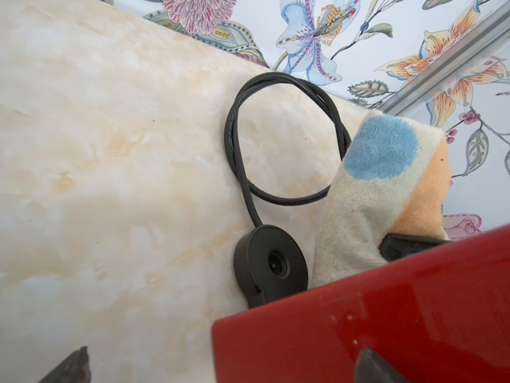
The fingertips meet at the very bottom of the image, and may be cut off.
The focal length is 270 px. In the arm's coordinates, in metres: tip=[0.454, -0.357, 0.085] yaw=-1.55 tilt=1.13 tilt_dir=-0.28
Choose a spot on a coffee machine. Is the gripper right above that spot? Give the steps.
Coffee machine: at (429, 332)
Spot straight below the gripper: (155, 378)
Gap right in the image ~ 0.041 m
Gap up in the image ~ 0.005 m
Image right, in the arm's axes = (cos(yaw), sin(yaw)) = (cos(-1.55), sin(-1.55)) = (0.021, -1.000)
Image up, in the arm's axes = (-sin(yaw), cos(yaw)) = (1.000, 0.021)
Move = gap right * image right + gap up * image up = 0.041 * (0.021, -1.000) + 0.005 * (1.000, 0.021) = (0.006, -0.041) m
Goal = tip + move = (0.454, -0.357) + (0.006, -0.041) = (0.460, -0.398) m
Distance to move = sqrt(0.006**2 + (-0.041)**2) = 0.041 m
Lined up (within 0.02 m)? 0.041 >= 0.02, so no
